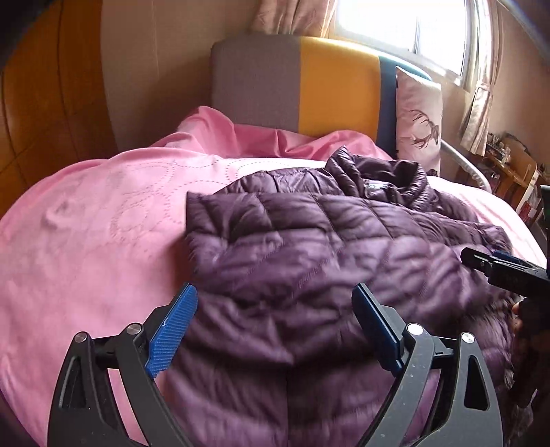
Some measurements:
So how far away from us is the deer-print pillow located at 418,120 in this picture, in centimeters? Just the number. 69.8
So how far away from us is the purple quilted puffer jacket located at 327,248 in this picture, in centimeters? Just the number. 16.1
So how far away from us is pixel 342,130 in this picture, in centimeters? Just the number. 83.3
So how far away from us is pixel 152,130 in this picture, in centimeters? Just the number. 101.7
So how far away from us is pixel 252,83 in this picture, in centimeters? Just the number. 71.3
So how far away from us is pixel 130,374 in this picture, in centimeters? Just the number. 4.1
